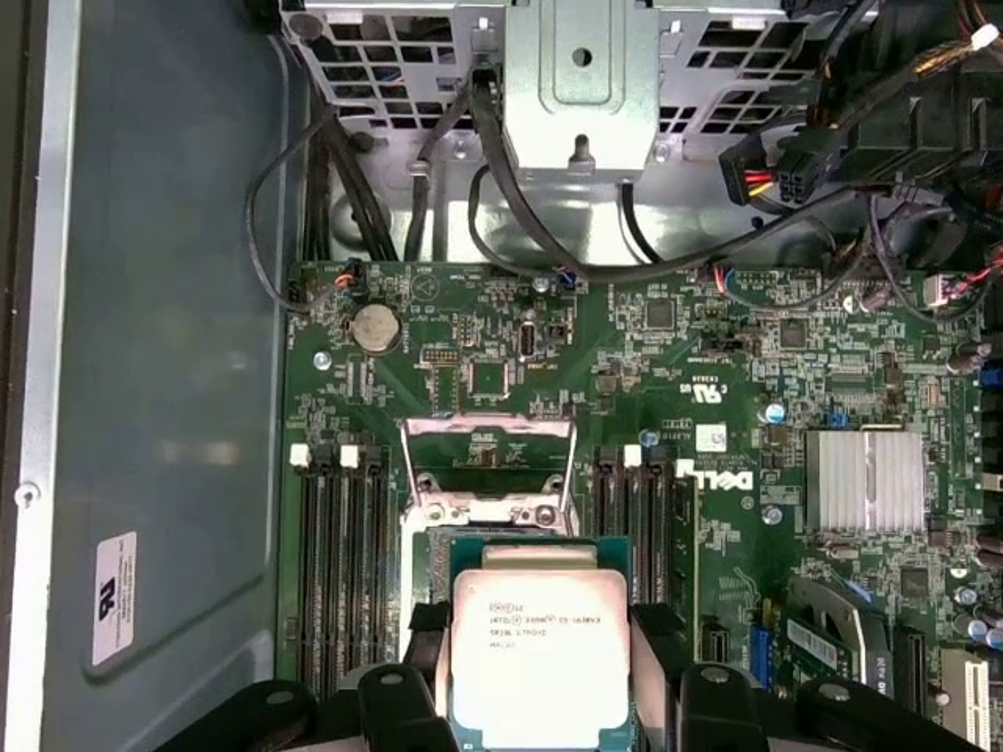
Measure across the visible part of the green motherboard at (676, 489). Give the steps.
True size ~ 29.9 cm
Edge pixels: (284, 475), (979, 500)
Size in the image = sqrt((979 - 284)**2 + (500 - 475)**2) = 695 px
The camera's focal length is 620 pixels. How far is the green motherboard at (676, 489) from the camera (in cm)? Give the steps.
Distance from the camera = focal length * true size / size in the image = 620 * 29.9 / 695 = 26.7 cm
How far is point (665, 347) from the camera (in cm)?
26.9
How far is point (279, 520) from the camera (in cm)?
26.5
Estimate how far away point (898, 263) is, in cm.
26.5
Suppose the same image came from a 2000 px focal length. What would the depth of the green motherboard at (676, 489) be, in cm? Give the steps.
Distance from the camera = focal length * true size / size in the image = 2000 * 29.9 / 695 = 86.0 cm
